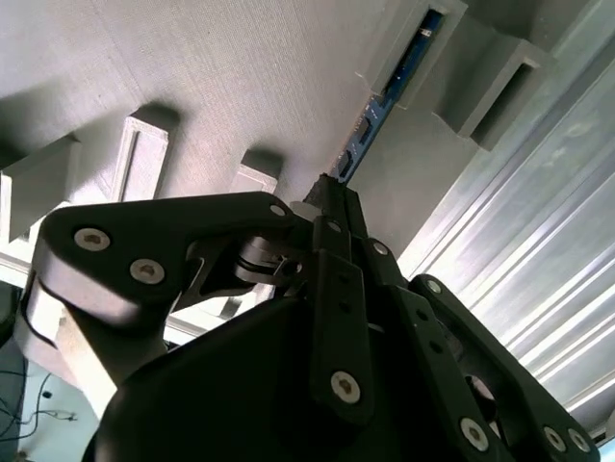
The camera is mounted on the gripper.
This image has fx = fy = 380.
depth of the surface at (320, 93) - 15.0 cm.
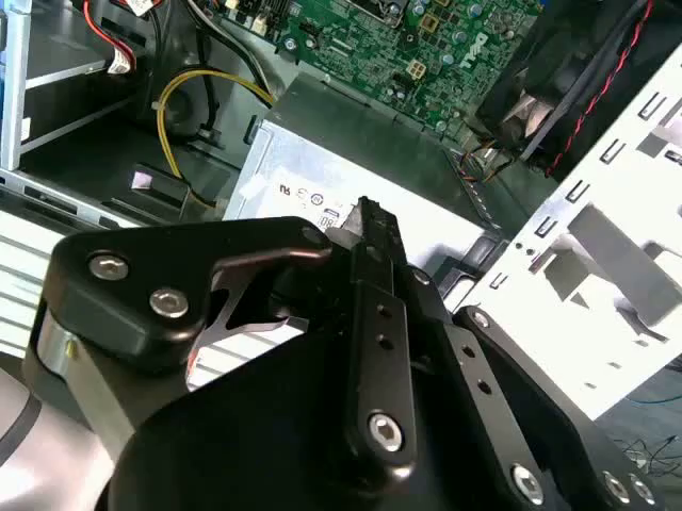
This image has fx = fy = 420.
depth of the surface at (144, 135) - 34.1 cm.
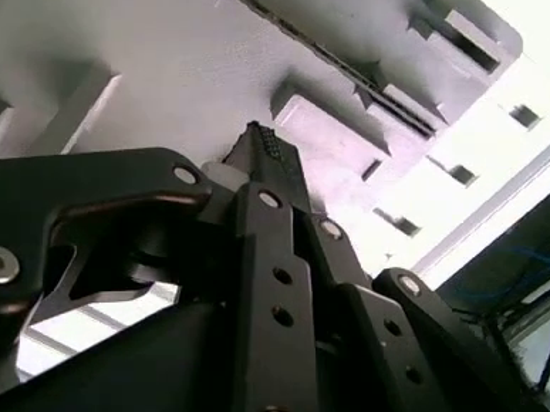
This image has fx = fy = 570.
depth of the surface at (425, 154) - 27.7 cm.
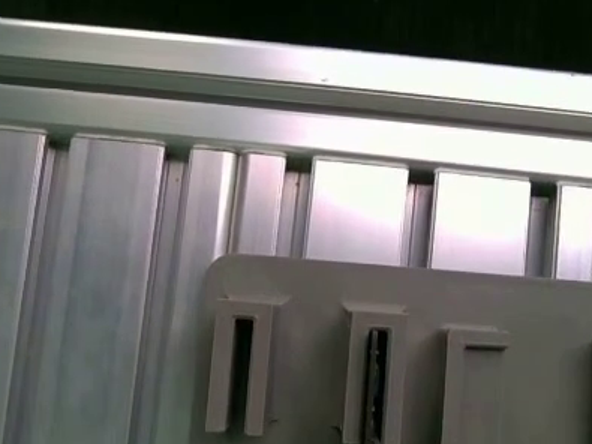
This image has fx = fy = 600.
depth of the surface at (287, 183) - 19.3 cm.
